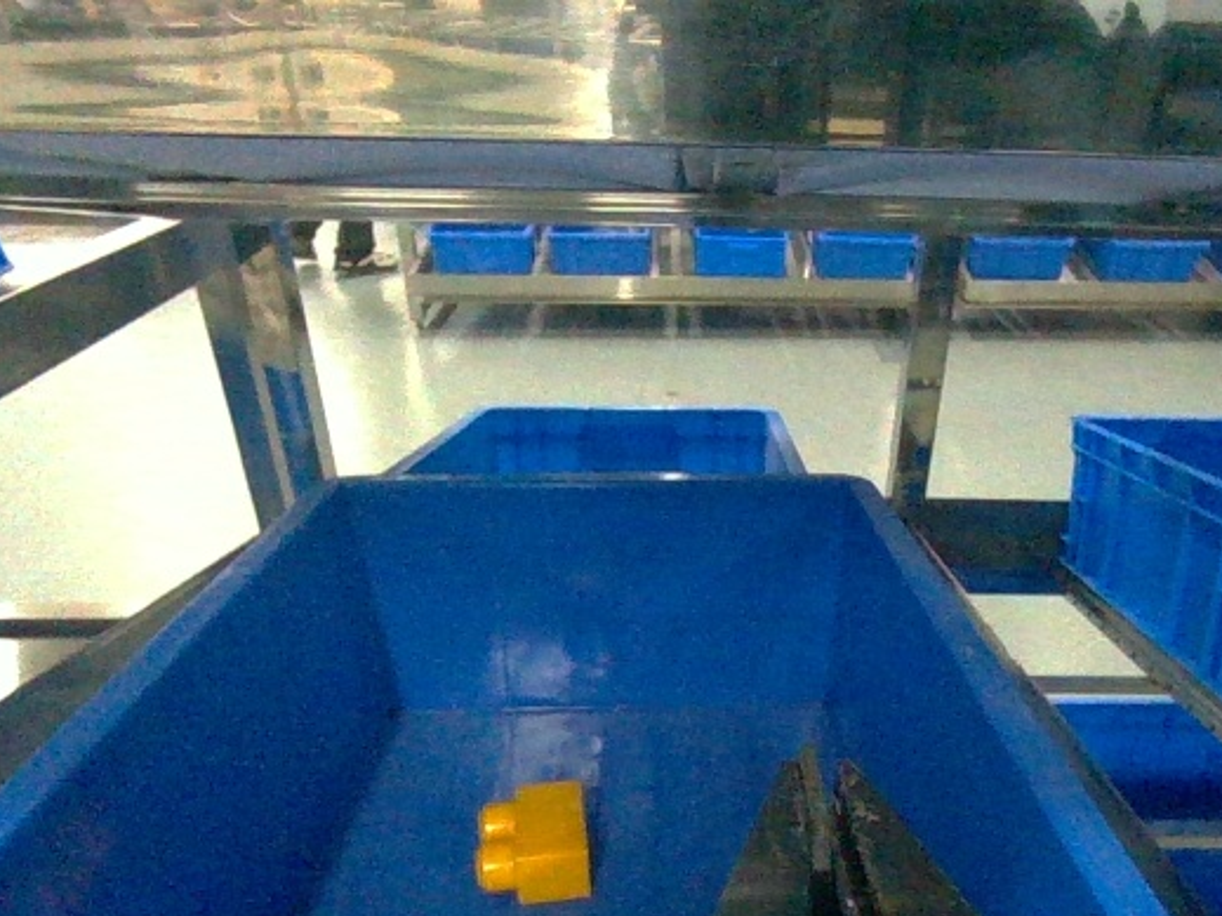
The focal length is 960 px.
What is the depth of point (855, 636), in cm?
57.8
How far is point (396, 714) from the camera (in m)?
0.642
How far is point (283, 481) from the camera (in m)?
0.991
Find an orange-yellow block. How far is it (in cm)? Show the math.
Pixel: (535, 848)
Edge pixels: (525, 787), (536, 902)
Span in pixels = √((536 − 525)² + (902 − 787)²) = 116 px
True span ≈ 6.3 cm
Distance from the camera = focal length × true span ÷ span in pixels = 960 × 6.3 ÷ 116 = 52.1 cm
